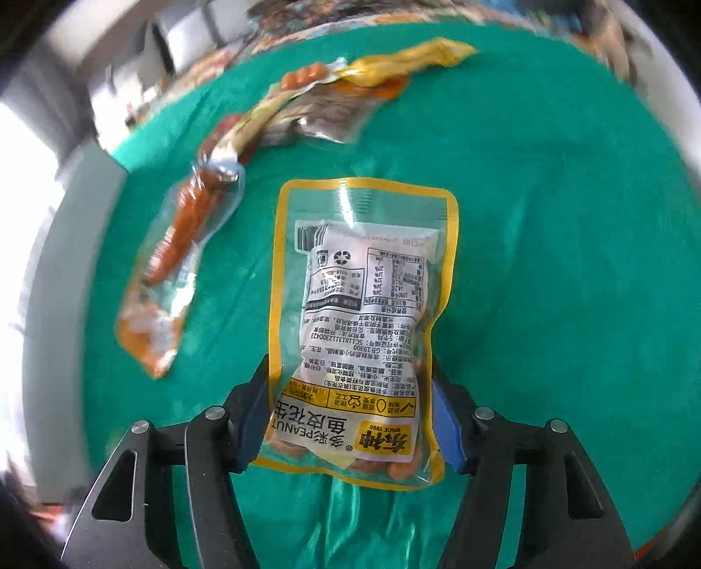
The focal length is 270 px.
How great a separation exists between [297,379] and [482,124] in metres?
0.217

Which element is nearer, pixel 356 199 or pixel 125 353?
pixel 356 199

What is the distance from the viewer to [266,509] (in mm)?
112

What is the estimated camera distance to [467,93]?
18.0 cm

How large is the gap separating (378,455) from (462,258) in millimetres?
105

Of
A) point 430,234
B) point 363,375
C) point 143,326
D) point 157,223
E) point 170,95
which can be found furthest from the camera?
point 170,95

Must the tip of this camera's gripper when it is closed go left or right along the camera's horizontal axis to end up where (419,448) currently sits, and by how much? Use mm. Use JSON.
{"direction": "right", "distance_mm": 27}

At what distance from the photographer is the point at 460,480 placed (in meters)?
0.099

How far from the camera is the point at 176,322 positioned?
0.540 feet

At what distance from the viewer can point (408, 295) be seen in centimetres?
10.7

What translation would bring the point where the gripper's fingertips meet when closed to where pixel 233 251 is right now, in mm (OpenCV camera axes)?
(-79, -62, 43)

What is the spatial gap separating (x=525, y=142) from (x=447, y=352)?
170mm

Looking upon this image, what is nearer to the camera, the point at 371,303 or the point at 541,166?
the point at 371,303

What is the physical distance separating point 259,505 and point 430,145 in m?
0.259

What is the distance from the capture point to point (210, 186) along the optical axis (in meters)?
0.181

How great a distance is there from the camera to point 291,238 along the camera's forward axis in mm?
120

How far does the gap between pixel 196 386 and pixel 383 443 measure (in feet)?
0.410

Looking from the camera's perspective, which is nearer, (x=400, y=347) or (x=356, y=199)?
(x=400, y=347)

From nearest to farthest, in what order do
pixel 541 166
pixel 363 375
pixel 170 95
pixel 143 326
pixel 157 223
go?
1. pixel 363 375
2. pixel 541 166
3. pixel 143 326
4. pixel 157 223
5. pixel 170 95

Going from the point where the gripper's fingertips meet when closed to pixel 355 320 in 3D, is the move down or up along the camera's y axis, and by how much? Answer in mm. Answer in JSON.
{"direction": "up", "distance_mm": 24}

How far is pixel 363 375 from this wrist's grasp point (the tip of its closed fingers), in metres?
0.034

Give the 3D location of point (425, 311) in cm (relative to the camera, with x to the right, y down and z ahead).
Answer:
(3.2, 0.9, 10.6)

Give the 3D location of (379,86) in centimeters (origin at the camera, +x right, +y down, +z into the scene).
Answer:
(3.0, -18.6, 19.5)

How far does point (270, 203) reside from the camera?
0.179 m

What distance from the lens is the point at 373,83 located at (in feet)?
0.620

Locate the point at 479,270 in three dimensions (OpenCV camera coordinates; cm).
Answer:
(7.0, -1.0, 13.1)

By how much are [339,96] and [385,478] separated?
267 mm
